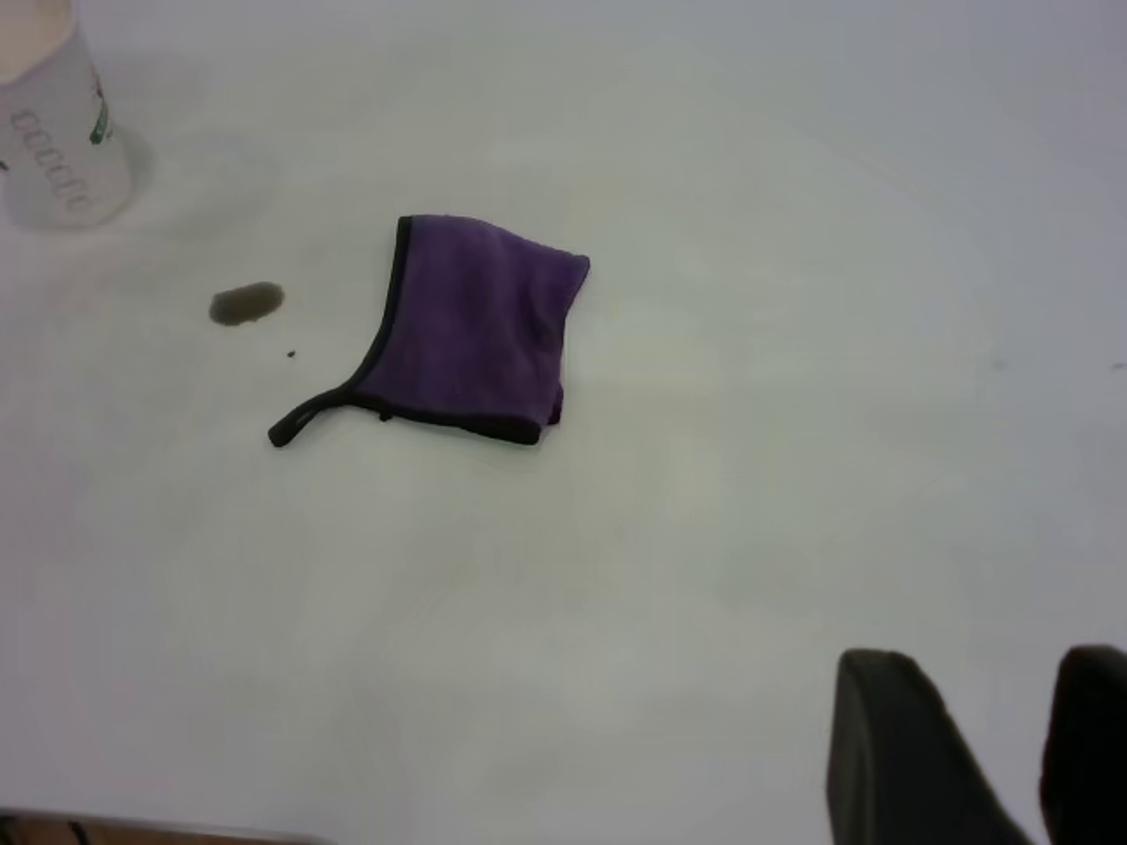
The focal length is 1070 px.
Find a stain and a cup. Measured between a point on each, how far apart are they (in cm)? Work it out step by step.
Stain: pixel (236, 307), depth ≈ 59.4 cm
Cup: pixel (64, 171), depth ≈ 58.3 cm
Offset across the image ≈ 11.4 cm
Depth offset = 59.4 - 58.3 = 1.1 cm
Straight-line distance = √(offset across the image² + depth offset²) = √(11.4² + 1.1²) = 11.5 cm
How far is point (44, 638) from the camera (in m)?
0.500
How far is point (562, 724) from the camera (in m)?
0.468
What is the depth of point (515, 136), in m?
0.650
